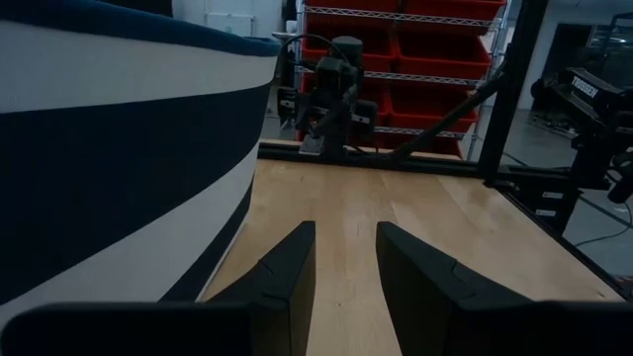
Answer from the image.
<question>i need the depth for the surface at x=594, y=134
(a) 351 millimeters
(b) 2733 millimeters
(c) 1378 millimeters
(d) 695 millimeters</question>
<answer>d</answer>
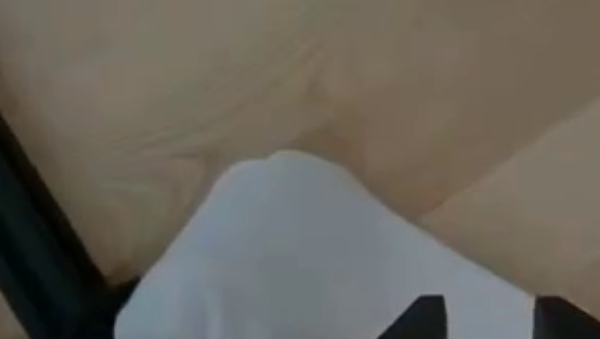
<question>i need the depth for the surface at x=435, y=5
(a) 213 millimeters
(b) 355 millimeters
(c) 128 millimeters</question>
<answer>a</answer>
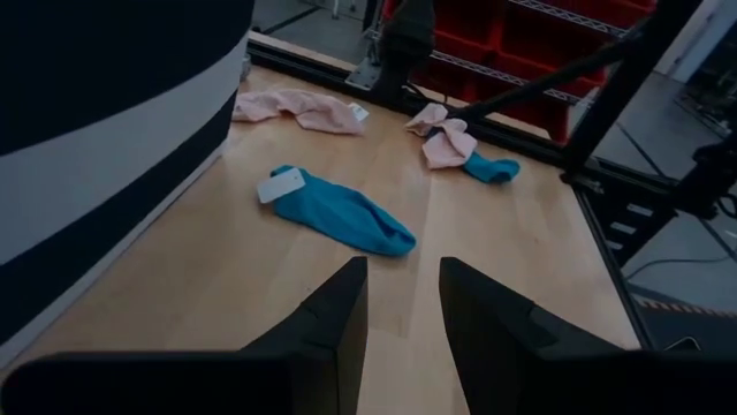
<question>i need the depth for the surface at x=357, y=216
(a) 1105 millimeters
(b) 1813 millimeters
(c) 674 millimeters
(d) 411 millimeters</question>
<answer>d</answer>
